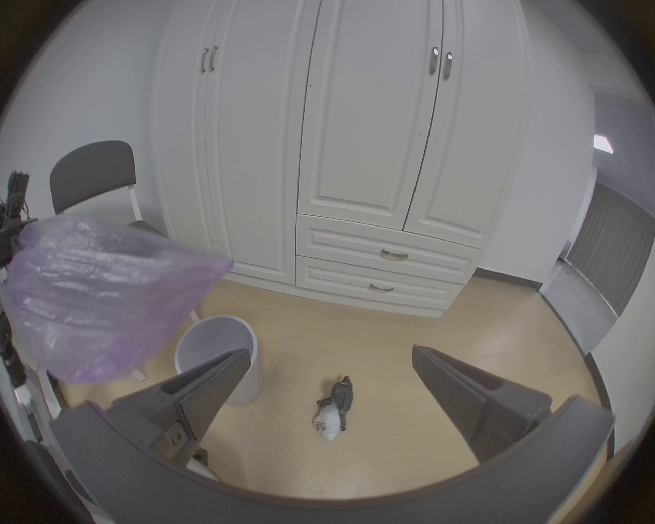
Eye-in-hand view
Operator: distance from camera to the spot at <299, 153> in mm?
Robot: About 529 millimeters.
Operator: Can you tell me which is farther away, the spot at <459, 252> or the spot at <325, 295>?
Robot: The spot at <325, 295>.
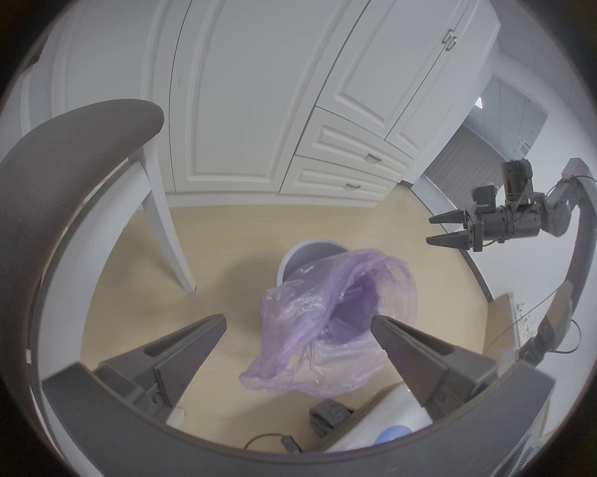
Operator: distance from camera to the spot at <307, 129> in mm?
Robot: About 470 millimeters.
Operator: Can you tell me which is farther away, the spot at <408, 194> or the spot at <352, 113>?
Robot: The spot at <408, 194>.
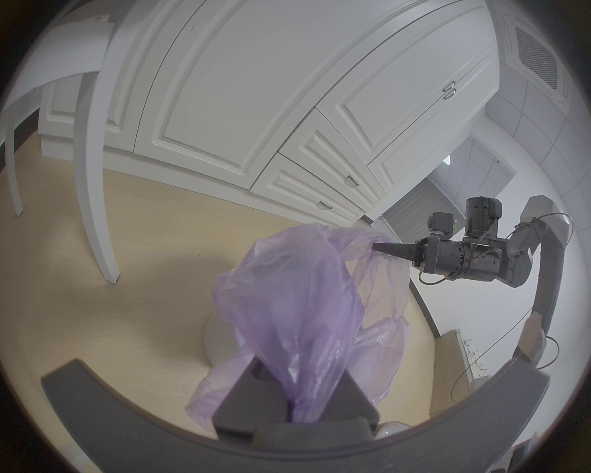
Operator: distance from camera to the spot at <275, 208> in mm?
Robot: About 718 millimeters.
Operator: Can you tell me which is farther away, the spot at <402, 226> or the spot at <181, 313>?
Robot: The spot at <402, 226>.
